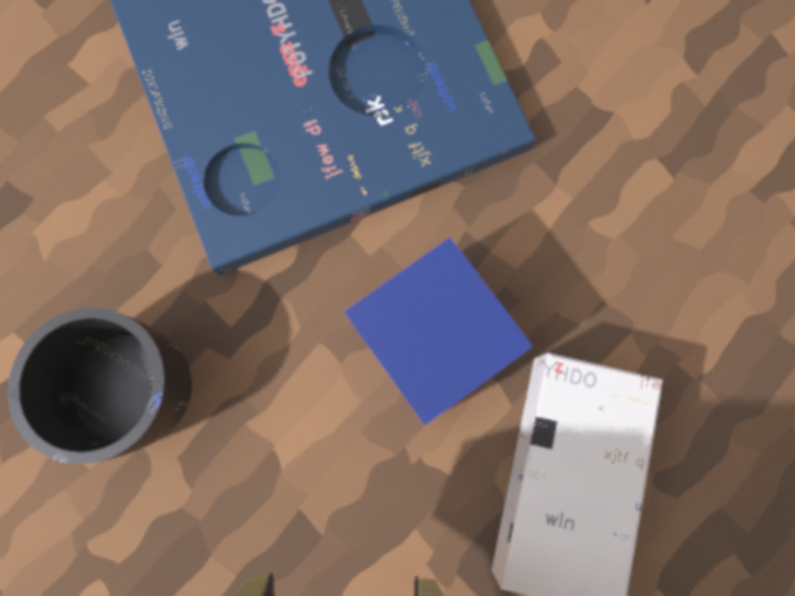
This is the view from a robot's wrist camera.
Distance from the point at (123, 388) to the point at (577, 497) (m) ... 0.122
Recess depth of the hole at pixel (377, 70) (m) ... 0.005
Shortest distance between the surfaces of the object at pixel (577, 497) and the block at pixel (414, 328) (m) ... 0.005
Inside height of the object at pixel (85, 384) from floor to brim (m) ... 0.022
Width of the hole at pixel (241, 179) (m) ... 0.022
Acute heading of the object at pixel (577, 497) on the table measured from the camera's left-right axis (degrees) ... 77
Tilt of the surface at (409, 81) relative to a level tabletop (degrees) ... 0
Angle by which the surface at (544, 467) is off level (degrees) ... 0
